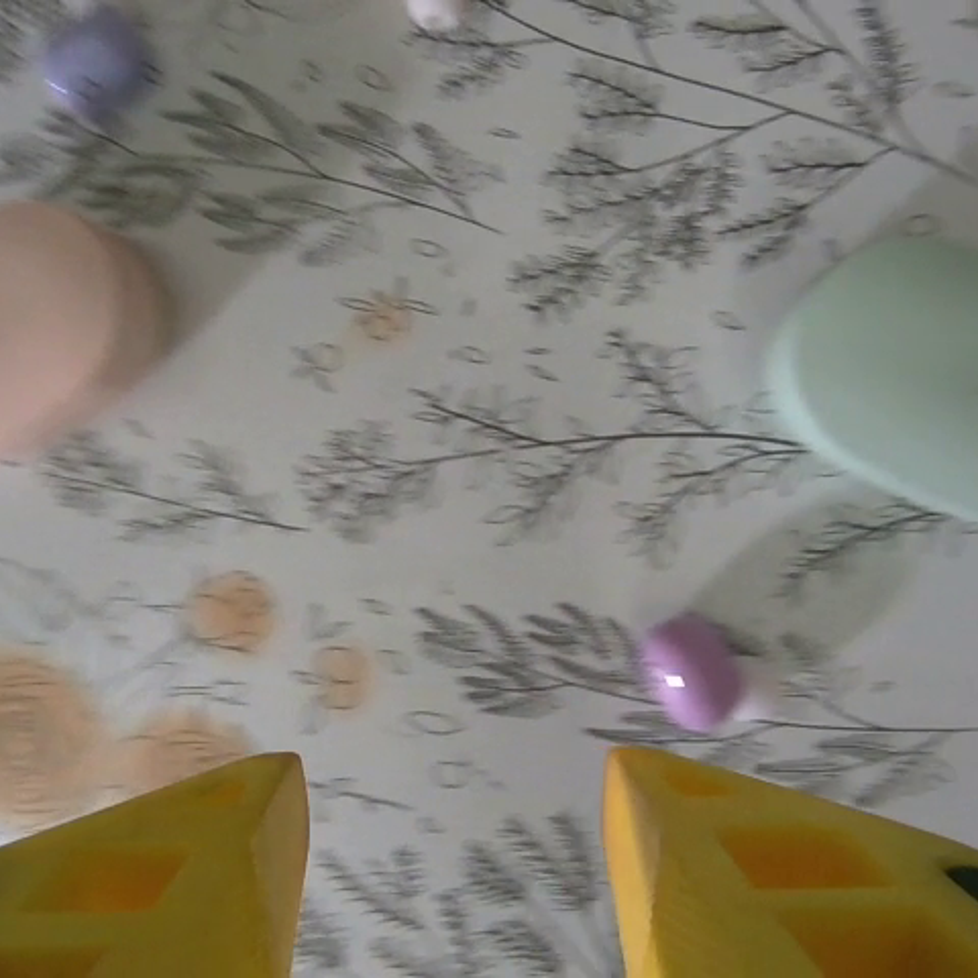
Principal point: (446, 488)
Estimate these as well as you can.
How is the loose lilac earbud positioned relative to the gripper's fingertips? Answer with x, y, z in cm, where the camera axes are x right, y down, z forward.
(4.4, -0.2, 5.6)
